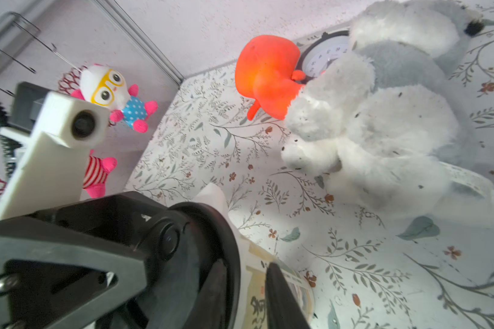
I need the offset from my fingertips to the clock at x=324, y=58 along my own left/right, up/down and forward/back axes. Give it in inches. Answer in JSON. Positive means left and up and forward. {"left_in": -5.2, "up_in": 3.1, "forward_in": 12.9}
